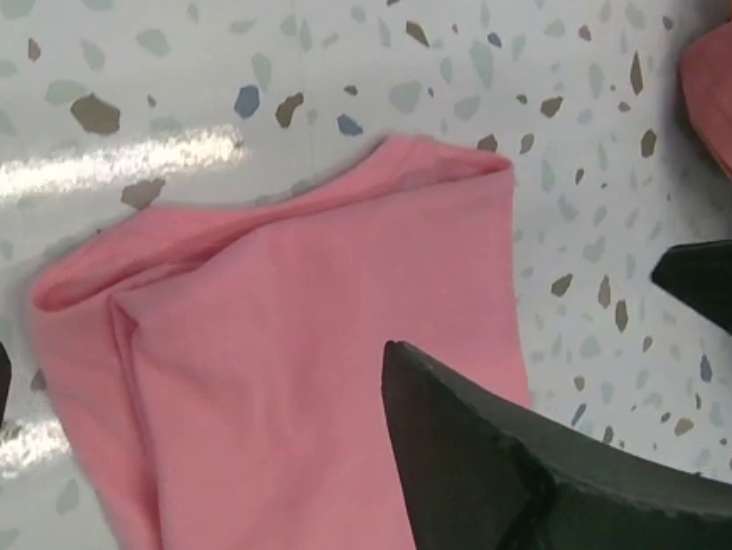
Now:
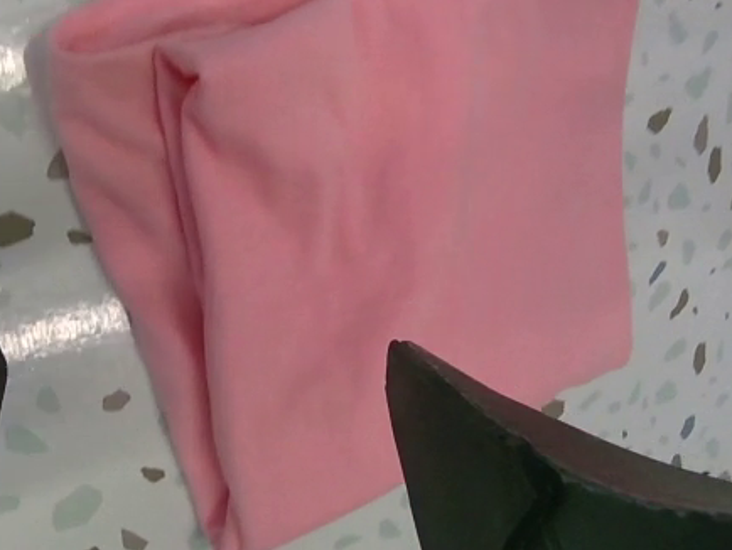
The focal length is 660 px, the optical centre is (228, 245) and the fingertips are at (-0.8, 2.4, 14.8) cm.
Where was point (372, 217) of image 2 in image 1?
[298, 402]
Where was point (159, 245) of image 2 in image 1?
[121, 441]
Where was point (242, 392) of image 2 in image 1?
out of view
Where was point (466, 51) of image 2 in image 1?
[366, 266]
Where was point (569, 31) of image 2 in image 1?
[454, 240]
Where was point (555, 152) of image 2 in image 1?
[454, 332]
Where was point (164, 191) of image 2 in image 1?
[123, 401]
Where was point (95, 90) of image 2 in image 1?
[64, 332]
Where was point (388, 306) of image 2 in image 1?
[315, 473]
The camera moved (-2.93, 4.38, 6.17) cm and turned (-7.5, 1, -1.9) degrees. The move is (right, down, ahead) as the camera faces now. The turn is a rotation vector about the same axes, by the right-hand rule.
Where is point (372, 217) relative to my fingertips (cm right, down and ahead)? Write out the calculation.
In image 1: (298, 402)
Lens distortion: small
With the camera's turn undone = (298, 402) rotated by (7.5, -1, 1.9) degrees = (281, 315)
Parallax in y = 315 - 217 = 98 px
Pixels from centre = 315 - 245 = 70 px
Depth = (focal length * move down - pixels from centre * move ahead) / parallax = (660 * 4.38 - 70 * 6.17) / 98 = (2890.8 - 431.9) / 98 = 2458.9 / 98 = 25.1 cm
Right of the camera = (x - centre x) * depth / focal length = (372 - 228) * 25.1 / 660 = 5.5 cm
Down from the camera = (y - centre y) * depth / focal length = (217 - 245) * 25.1 / 660 = -1.1 cm
Offset = (right, down, depth) - fingertips = (5.5, -1.1, 25.1) - (-0.8, 2.4, 14.8) = (6.3, -3.5, 10.3) cm
If I closed now, would that point be between the fingertips? no
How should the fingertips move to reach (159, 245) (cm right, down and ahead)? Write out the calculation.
In image 1: (121, 441)
Lens distortion: small
With the camera's turn undone = (121, 441) rotated by (7.5, -1, 1.9) degrees = (108, 347)
Parallax in y = 347 - 245 = 102 px
Pixels from centre = 347 - 245 = 102 px
Depth = (focal length * move down - pixels from centre * move ahead) / parallax = (660 * 4.38 - 102 * 6.17) / 102 = (2890.8 - 629.34) / 102 = 2261.46 / 102 = 22.2 cm
Right of the camera = (x - centre x) * depth / focal length = (159 - 228) * 22.2 / 660 = -2.3 cm
Down from the camera = (y - centre y) * depth / focal length = (245 - 245) * 22.2 / 660 = 0.0 cm
Offset = (right, down, depth) - fingertips = (-2.3, 0.0, 22.2) - (-0.8, 2.4, 14.8) = (-1.5, -2.4, 7.4) cm
If I closed now, would that point be between the fingertips? no
